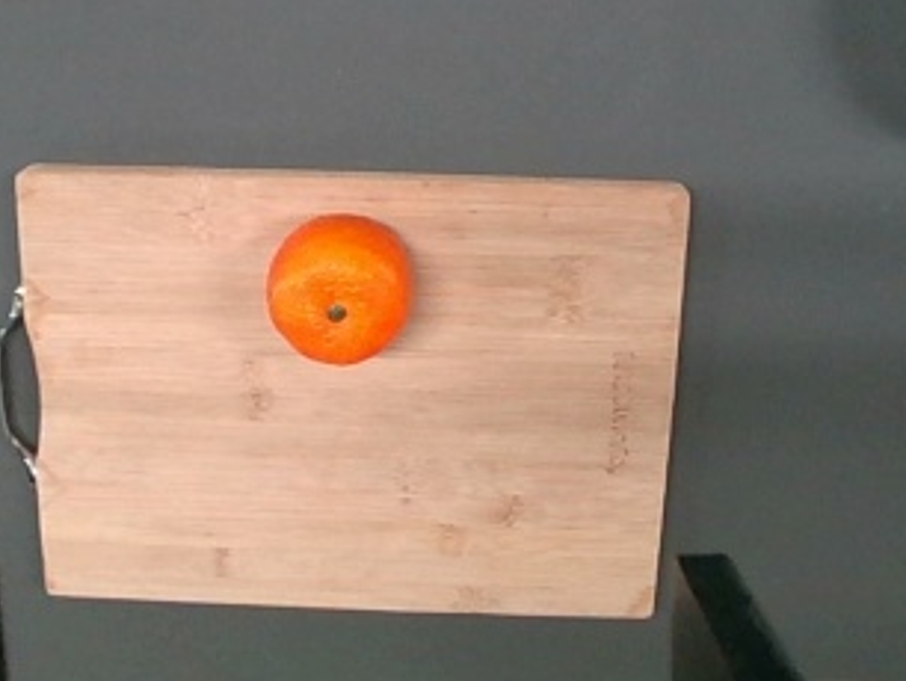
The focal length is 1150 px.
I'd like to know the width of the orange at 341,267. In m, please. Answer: around 0.066 meters
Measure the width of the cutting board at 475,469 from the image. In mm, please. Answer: around 323 millimeters
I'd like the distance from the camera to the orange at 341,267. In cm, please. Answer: around 51.5 centimeters
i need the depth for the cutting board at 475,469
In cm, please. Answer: around 59.4 centimeters
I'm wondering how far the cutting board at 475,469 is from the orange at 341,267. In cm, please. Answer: around 14.9 centimeters
